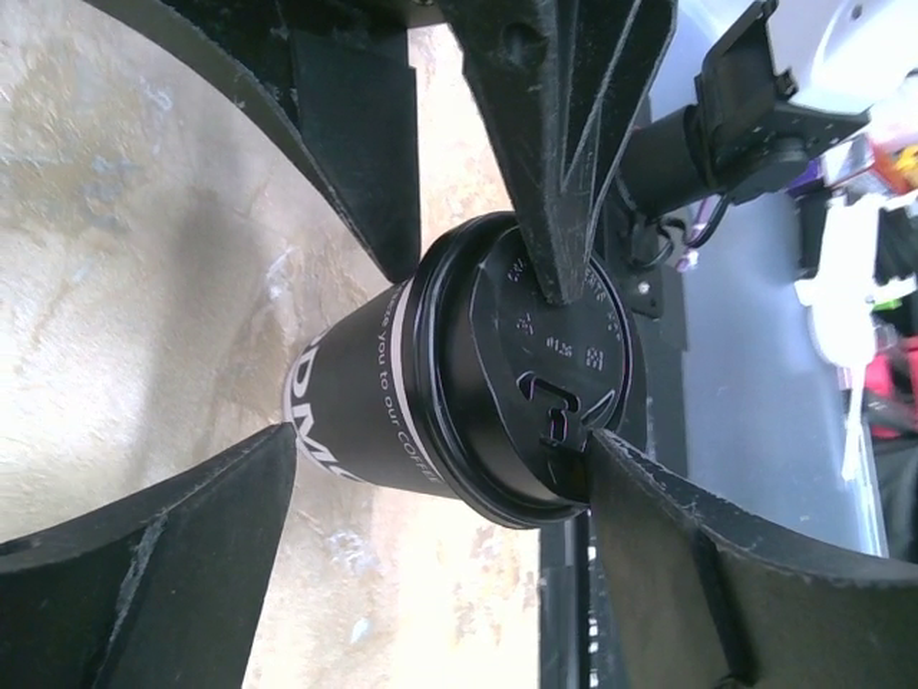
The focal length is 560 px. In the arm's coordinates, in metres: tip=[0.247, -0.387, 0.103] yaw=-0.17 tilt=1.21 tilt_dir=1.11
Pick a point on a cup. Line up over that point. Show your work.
Cup: at (373, 402)
Spot straight below the gripper: (437, 441)
Error right in the image ≈ -0.013 m
Error up in the image ≈ 0.011 m
Image right, in the arm's axes = (cos(yaw), sin(yaw)) = (cos(-0.17), sin(-0.17)) = (0.986, -0.169)
Image up, in the arm's axes = (-sin(yaw), cos(yaw)) = (0.169, 0.986)
Move = error right * image right + error up * image up = -0.013 * (0.986, -0.169) + 0.011 * (0.169, 0.986) = (-0.011, 0.013) m
Target = tip + move = (0.247, -0.387) + (-0.011, 0.013) = (0.236, -0.374) m
Length of the move = sqrt((-0.011)^2 + 0.013^2) = 0.017 m
Lined up before the move (within 0.02 m)? 0.017 < 0.02, so yes
